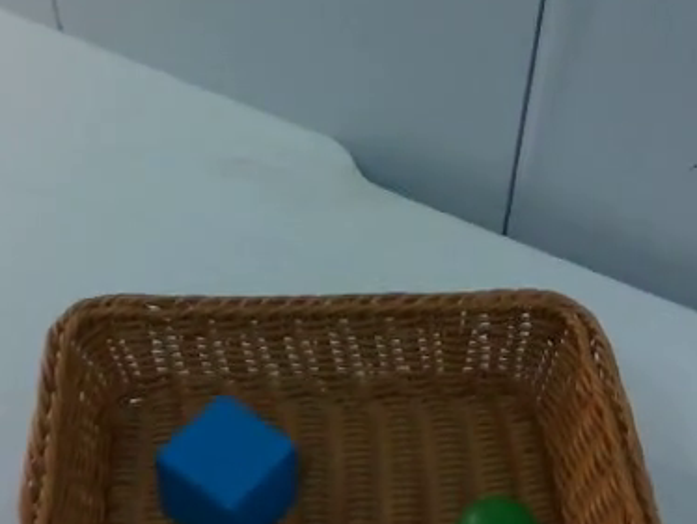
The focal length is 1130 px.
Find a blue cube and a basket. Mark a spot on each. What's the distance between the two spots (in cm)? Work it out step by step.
Blue cube: pixel (228, 474), depth: about 53.4 cm
Basket: pixel (54, 444), depth: about 55.7 cm
Difference across the image: about 8.7 cm
Depth difference = 55.7 - 53.4 = 2.3 cm
Total distance = sqrt(difference across the image^2 + depth difference^2) = sqrt(8.7^2 + 2.3^2) = 9.0 cm
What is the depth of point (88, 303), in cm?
61.5
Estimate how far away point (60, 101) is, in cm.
85.8
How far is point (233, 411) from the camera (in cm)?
56.0
